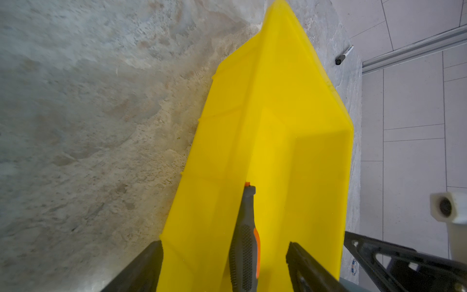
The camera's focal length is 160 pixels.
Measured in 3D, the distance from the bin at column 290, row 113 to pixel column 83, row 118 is 0.200 meters.
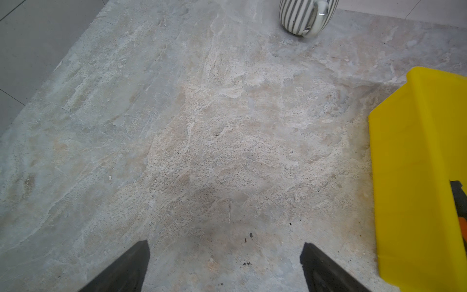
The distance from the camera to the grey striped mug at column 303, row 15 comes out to 0.284 meters.
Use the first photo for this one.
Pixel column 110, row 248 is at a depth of 0.107 meters.
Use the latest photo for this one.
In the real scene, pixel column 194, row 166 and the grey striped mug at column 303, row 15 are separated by 0.305 meters, point to point.
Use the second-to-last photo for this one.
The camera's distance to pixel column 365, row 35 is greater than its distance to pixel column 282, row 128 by 0.285 meters.
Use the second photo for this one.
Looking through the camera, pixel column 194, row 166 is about 0.215 meters away.
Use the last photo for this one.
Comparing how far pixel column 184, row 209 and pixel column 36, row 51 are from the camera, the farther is pixel column 36, row 51.
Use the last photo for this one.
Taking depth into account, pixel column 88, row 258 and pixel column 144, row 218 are 0.062 meters apart.
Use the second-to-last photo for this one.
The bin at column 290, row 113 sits 0.206 meters from the camera.
